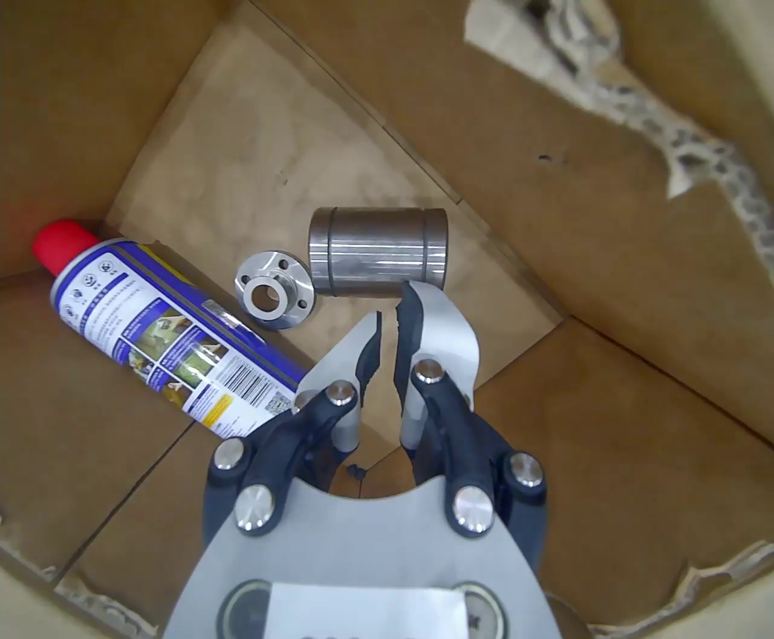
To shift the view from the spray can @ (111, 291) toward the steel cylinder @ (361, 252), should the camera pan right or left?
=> right
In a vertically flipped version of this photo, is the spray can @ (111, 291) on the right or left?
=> left
